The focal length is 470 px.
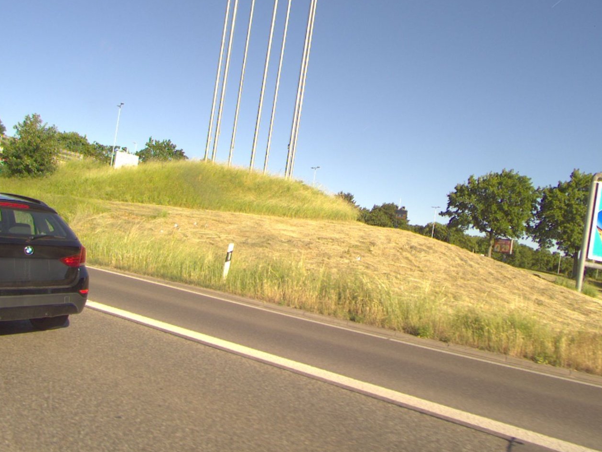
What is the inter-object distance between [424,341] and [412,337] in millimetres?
241

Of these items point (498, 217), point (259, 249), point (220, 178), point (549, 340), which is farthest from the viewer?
point (498, 217)

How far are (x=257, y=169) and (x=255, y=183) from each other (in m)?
2.85

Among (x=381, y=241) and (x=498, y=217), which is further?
(x=498, y=217)

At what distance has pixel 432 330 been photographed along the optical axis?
29.7ft

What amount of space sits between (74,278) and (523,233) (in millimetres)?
68349

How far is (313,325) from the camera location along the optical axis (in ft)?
29.2

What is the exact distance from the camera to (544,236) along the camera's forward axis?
63818 millimetres

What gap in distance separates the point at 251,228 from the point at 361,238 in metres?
5.96

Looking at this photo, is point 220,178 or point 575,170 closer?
point 220,178

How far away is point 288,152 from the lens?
41.0 metres

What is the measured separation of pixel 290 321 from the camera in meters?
8.96

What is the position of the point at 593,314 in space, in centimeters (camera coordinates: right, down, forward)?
(1169, 341, 1865)

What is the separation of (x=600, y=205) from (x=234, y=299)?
29.7m

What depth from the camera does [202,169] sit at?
114 ft

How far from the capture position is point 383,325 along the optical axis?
31.0ft

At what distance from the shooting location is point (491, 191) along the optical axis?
64.8 meters

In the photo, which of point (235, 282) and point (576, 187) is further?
point (576, 187)

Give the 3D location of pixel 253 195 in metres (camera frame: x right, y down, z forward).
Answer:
(-3.19, -1.98, 32.27)

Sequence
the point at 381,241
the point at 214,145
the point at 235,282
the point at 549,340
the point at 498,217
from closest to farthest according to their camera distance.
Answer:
the point at 549,340
the point at 235,282
the point at 381,241
the point at 214,145
the point at 498,217

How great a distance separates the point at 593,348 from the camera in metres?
8.31

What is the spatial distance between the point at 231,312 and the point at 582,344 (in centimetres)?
637

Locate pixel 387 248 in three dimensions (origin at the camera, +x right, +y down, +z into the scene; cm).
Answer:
(438, 107, 2384)
